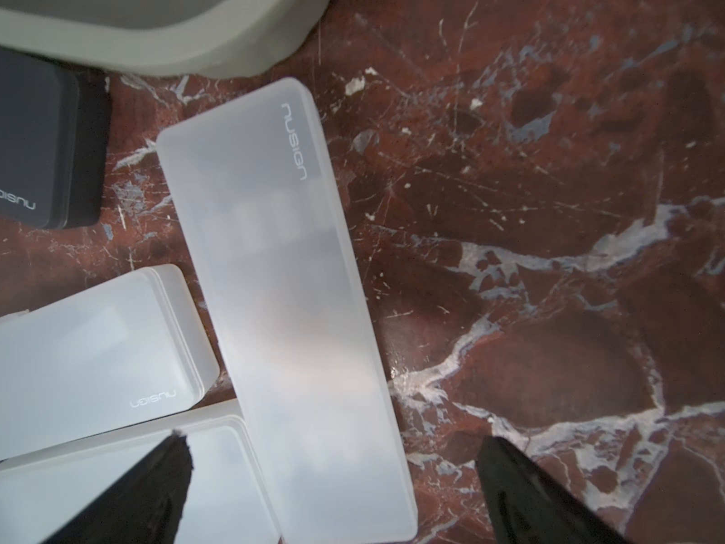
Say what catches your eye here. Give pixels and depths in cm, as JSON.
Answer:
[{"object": "frosted pencil case", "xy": [285, 305], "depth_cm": 13.4}]

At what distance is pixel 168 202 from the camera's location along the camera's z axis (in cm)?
15.1

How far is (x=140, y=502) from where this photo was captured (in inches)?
2.62

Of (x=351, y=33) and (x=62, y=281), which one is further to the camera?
(x=62, y=281)

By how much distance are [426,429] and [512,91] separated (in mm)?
153

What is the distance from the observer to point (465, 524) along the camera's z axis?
173 mm

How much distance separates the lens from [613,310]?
0.15m

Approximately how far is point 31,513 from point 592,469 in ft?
1.03

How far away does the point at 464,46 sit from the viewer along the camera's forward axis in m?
0.13

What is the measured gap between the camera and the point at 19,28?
0.08m

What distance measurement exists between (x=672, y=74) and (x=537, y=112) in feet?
0.16

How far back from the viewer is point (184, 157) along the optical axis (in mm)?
124

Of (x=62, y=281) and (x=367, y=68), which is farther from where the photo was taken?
(x=62, y=281)

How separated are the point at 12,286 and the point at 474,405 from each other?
0.27 meters

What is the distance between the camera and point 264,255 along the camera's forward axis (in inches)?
5.14

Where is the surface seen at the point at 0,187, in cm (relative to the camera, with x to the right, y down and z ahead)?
(-17.0, -3.7, 12.7)

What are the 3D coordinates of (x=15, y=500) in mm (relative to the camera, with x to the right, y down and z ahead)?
(-209, 128, 163)
